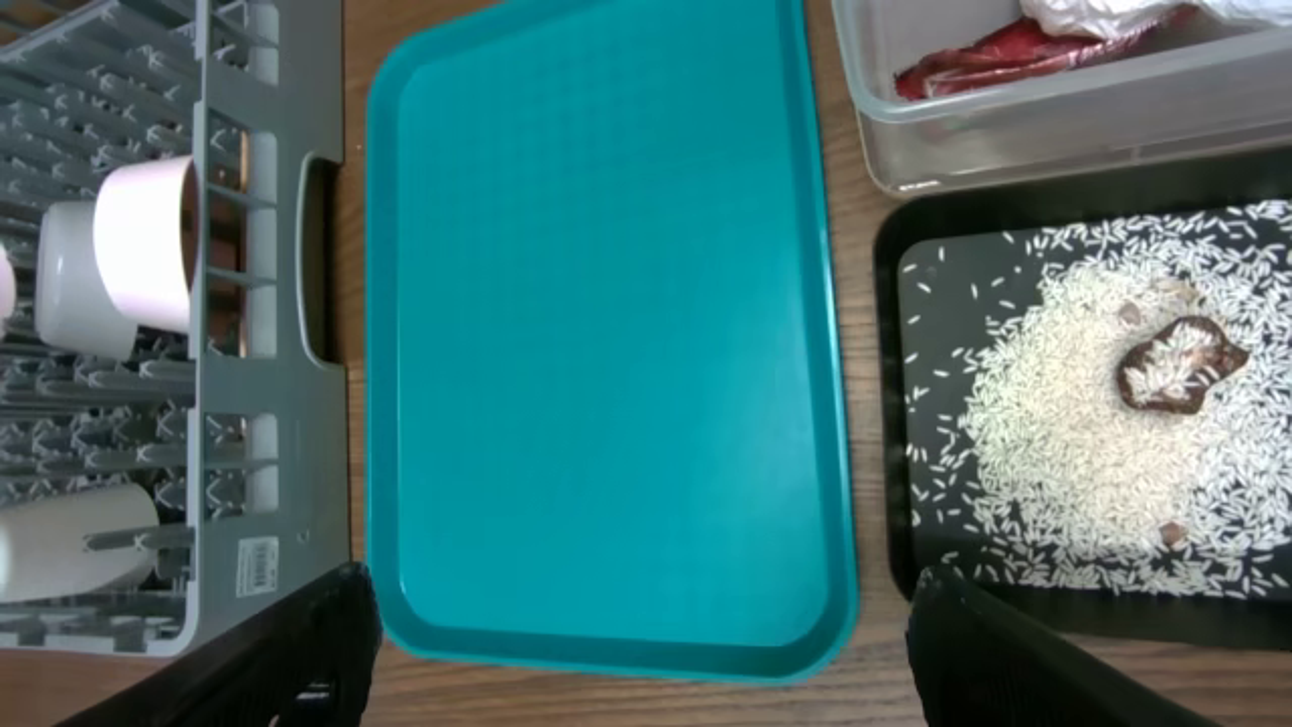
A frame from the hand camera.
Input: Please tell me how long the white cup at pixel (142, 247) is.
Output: ~9.6 cm
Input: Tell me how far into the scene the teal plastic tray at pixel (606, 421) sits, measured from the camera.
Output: ~38.3 cm
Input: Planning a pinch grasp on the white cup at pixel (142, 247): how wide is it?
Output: ~5.7 cm
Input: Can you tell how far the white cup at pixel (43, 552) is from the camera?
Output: ~41.0 cm
